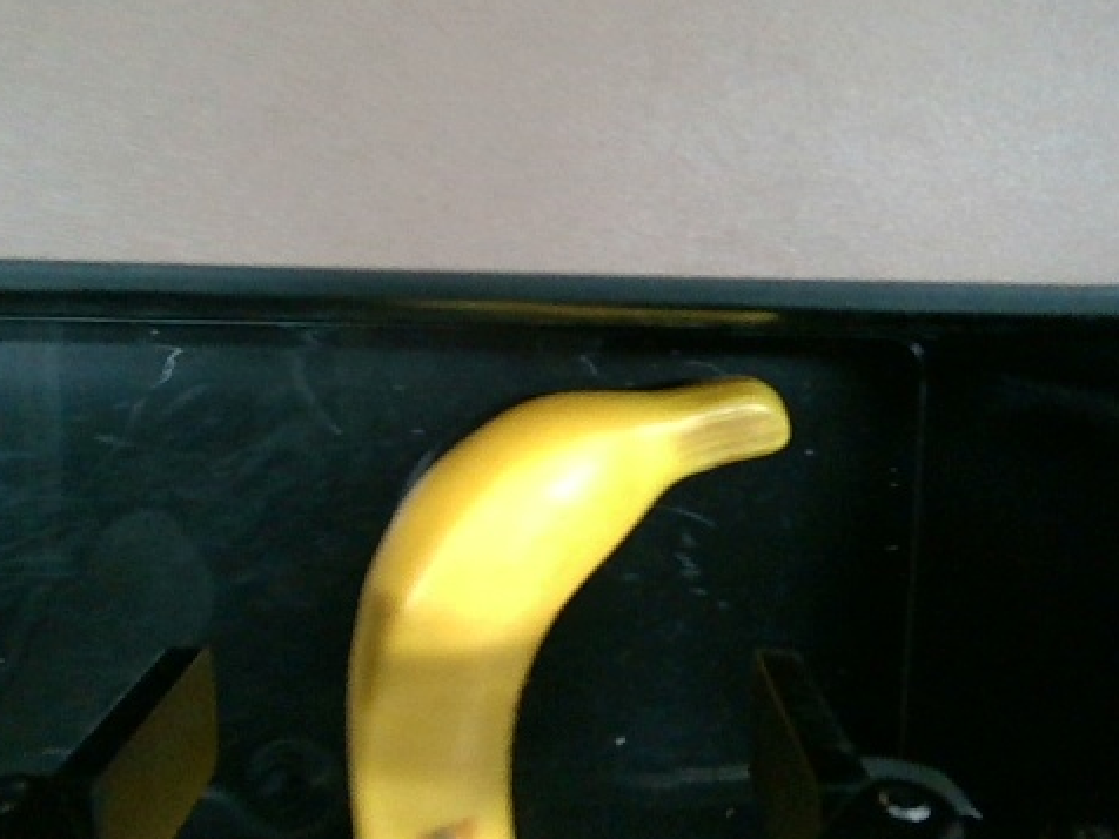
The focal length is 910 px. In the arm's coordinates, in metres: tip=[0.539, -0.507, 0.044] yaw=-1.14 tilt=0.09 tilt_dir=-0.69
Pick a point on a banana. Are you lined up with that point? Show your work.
Banana: at (513, 518)
Where the gripper would land: (480, 678)
Offset right in the picture ≈ 0.007 m
Offset up in the picture ≈ 0.031 m
Picture right, in the arm's axes = (cos(yaw), sin(yaw)) = (cos(-1.14), sin(-1.14)) = (0.418, -0.909)
Picture up, in the arm's axes = (-sin(yaw), cos(yaw)) = (0.909, 0.418)
Move = offset right * picture right + offset up * picture up = 0.007 * (0.418, -0.909) + 0.031 * (0.909, 0.418) = (0.031, 0.007) m
Target = tip + move = (0.539, -0.507) + (0.031, 0.007) = (0.570, -0.500) m
Length of the move = sqrt(0.031^2 + 0.007^2) = 0.032 m
Lined up (within 0.02 m)? 0.032 >= 0.02, so no
